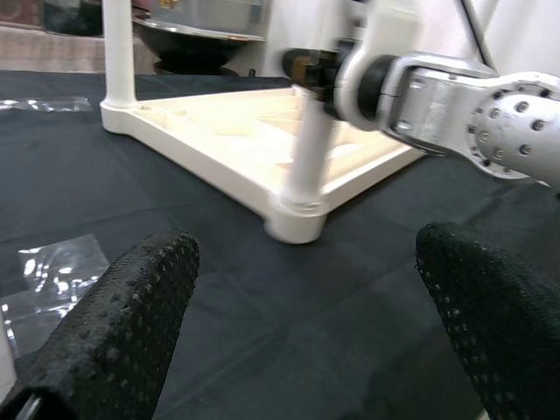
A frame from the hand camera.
Distance of the spot at x=101, y=137 from the lens? I need it in inches. Answer in a sentence. The spot at x=101, y=137 is at a depth of 18.0 inches.
Is the spot at x=311, y=178 nearer to the camera than the spot at x=495, y=136, or the other way round? Answer in a sentence. For the spot at x=495, y=136 versus the spot at x=311, y=178, closer to the camera is the spot at x=495, y=136.
Which one's nearer, the spot at x=112, y=74 or the spot at x=465, y=98? Answer in a sentence. For the spot at x=112, y=74 versus the spot at x=465, y=98, closer to the camera is the spot at x=465, y=98.
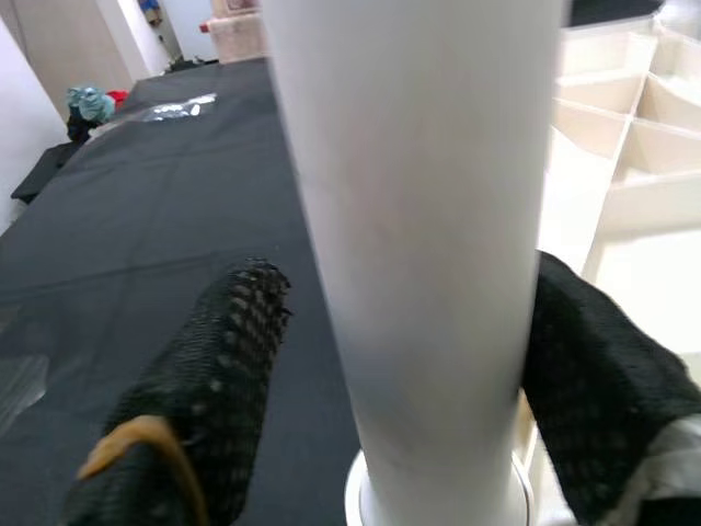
Distance of the spot at x=369, y=481 from the lens? I need it in inches. Answer in a sentence. The spot at x=369, y=481 is at a depth of 4.0 inches.
Is the spot at x=223, y=244 nearer to the camera than the spot at x=332, y=151, or the other way round? Answer in a sentence. For the spot at x=332, y=151 versus the spot at x=223, y=244, closer to the camera is the spot at x=332, y=151.
Which one's nearer, the spot at x=303, y=183 or the spot at x=615, y=55? Answer in a sentence. For the spot at x=303, y=183 versus the spot at x=615, y=55, closer to the camera is the spot at x=303, y=183.
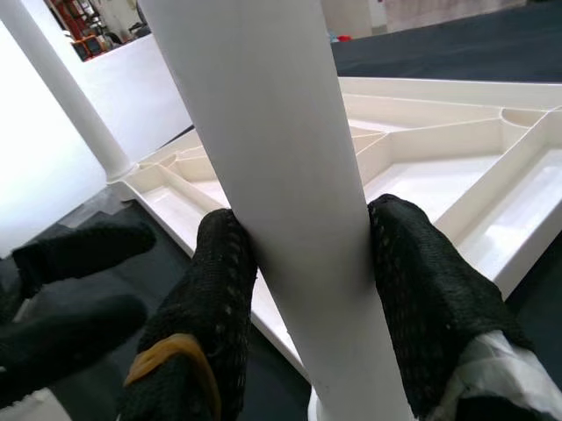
Distance of the spot at x=264, y=170 from the lens? I need it in inches. Answer in a sentence. The spot at x=264, y=170 is at a depth of 2.9 inches.
Is the spot at x=241, y=253 nearer to the camera than the spot at x=82, y=340, or the other way round? Answer in a sentence. For the spot at x=82, y=340 versus the spot at x=241, y=253, closer to the camera is the spot at x=241, y=253.
Which one's nearer, the spot at x=224, y=211 or the spot at x=38, y=346? Answer in a sentence. For the spot at x=224, y=211 versus the spot at x=38, y=346, closer to the camera is the spot at x=224, y=211.
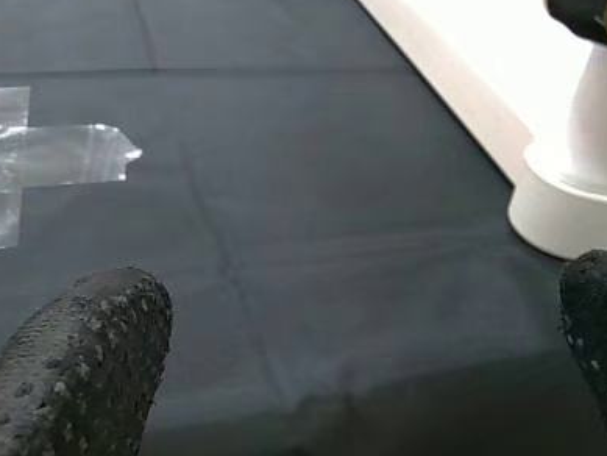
Distance of the spot at x=359, y=445 from the lens? I need it in inches. Answer in a sentence. The spot at x=359, y=445 is at a depth of 8.9 inches.
Is the spot at x=467, y=177 nearer to the camera than the spot at x=365, y=386, or the other way round? Answer in a sentence. For the spot at x=365, y=386 versus the spot at x=467, y=177, closer to the camera is the spot at x=365, y=386.
Which one's nearer, the spot at x=426, y=214 or the spot at x=309, y=416? Answer in a sentence. For the spot at x=426, y=214 versus the spot at x=309, y=416, closer to the camera is the spot at x=309, y=416.
